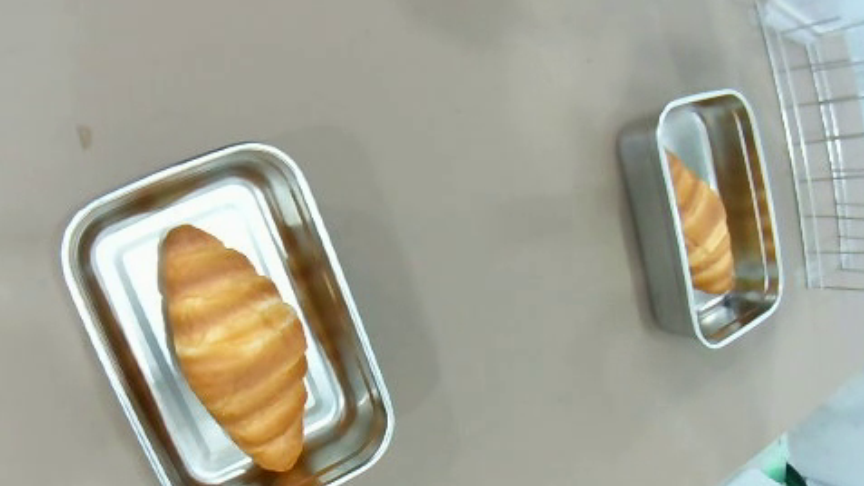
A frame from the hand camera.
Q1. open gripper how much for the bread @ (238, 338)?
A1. 6.5 cm

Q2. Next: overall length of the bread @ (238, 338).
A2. I'd say 12.7 cm.

